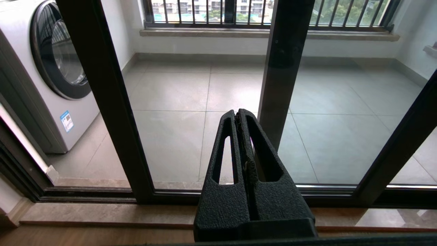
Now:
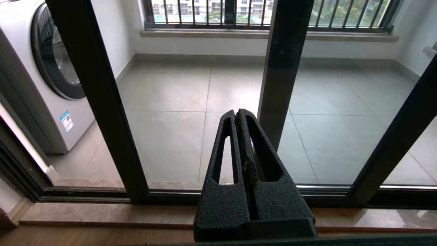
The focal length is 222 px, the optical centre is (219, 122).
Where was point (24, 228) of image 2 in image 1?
[24, 228]
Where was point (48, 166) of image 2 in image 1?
[48, 166]
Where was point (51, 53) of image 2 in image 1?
[51, 53]
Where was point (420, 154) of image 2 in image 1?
[420, 153]
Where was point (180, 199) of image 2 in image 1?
[181, 198]
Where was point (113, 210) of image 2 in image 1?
[113, 210]
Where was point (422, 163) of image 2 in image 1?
[423, 162]
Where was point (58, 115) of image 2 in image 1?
[58, 115]
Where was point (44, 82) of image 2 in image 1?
[44, 82]
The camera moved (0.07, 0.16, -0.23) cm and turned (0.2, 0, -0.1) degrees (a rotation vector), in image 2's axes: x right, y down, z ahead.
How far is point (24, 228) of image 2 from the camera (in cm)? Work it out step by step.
Same point in image 1: (24, 228)
Lens distortion: small
Without the rotation = (24, 228) rotated by (-0.2, 0, 0.1) degrees = (23, 229)
Parallax in x = 23 - 24 = -1 px, too small to triangulate
Depth ≈ 87.7 cm
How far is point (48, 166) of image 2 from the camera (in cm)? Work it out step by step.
Same point in image 1: (48, 166)
Lens distortion: small
Without the rotation = (48, 166) rotated by (-0.2, 0, 0.1) degrees = (48, 167)
Parallax in y = 167 - 166 = 1 px, too small to triangulate
Depth ≈ 99.3 cm
